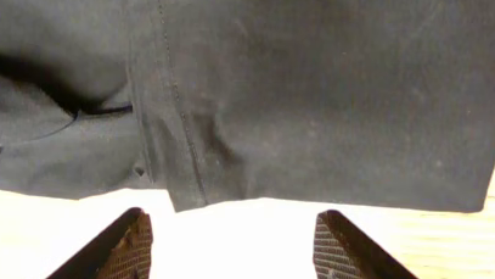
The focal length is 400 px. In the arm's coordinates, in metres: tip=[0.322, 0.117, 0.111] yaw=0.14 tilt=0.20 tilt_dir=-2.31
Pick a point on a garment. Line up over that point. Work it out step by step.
Garment: at (219, 35)
Spot straight below the gripper: (270, 32)
Error right in the image ≈ -0.026 m
Error up in the image ≈ -0.004 m
Image right, in the arm's axes = (cos(yaw), sin(yaw)) = (cos(0.14), sin(0.14)) = (0.990, 0.140)
Image up, in the arm's axes = (-sin(yaw), cos(yaw)) = (-0.140, 0.990)
Move = error right * image right + error up * image up = -0.026 * (0.990, 0.140) + (-0.004) * (-0.140, 0.990) = (-0.025, -0.008) m
New position = tip + move = (0.322, 0.117) + (-0.025, -0.008) = (0.297, 0.109) m
Distance to move = sqrt((-0.025)^2 + (-0.008)^2) = 0.026 m
Lined up before moving (within 0.02 m)? 0.026 >= 0.02, so no
